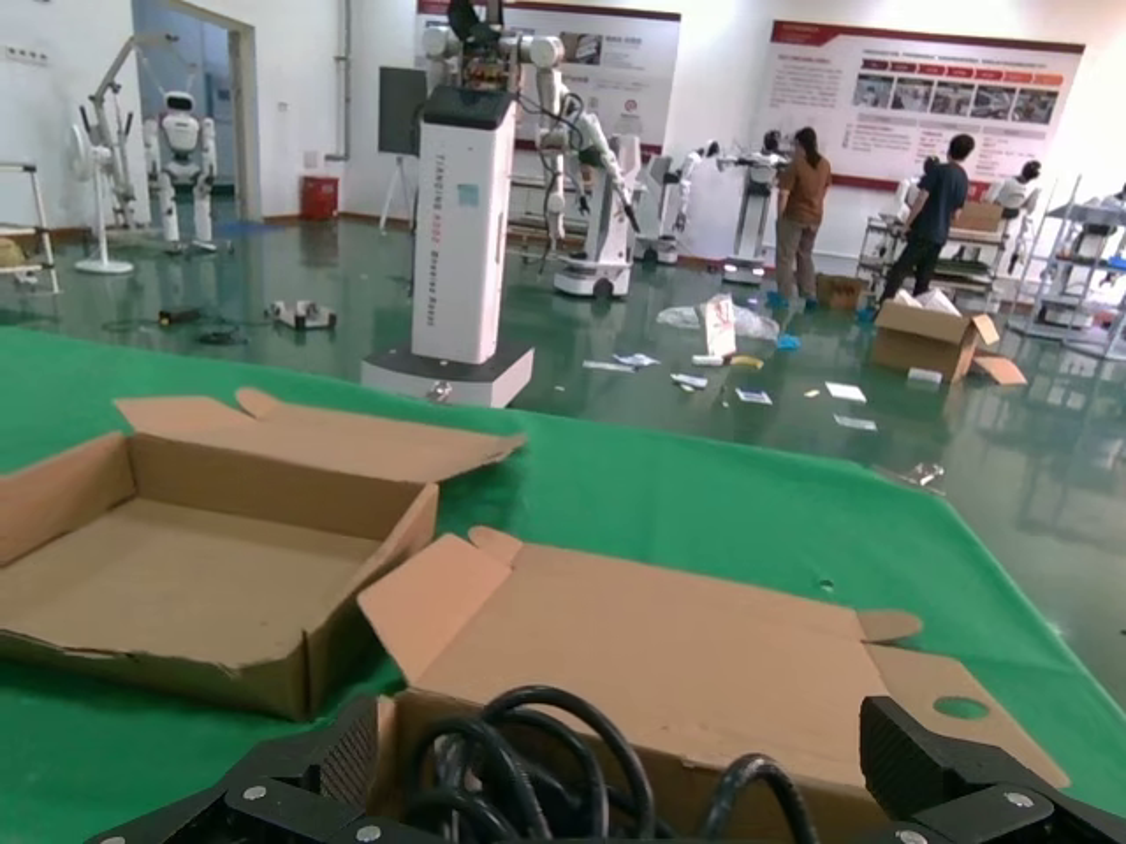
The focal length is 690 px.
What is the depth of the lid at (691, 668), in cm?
34.8
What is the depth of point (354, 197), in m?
6.978
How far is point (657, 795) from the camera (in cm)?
28.1
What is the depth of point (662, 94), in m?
6.439
